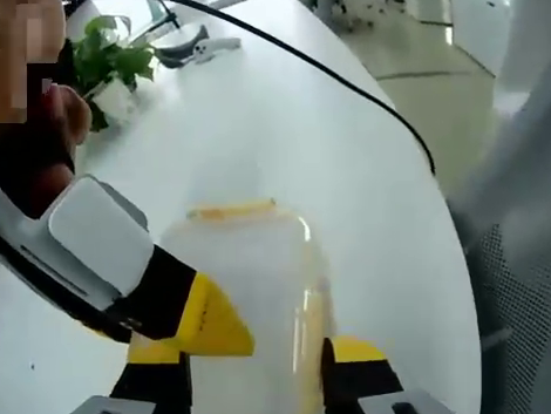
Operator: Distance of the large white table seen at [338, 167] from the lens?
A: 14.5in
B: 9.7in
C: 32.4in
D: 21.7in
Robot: B
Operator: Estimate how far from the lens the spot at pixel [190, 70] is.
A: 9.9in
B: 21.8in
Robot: B
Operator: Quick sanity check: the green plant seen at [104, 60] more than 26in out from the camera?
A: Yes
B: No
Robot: B
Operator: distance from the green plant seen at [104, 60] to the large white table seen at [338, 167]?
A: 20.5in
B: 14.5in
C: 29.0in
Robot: A
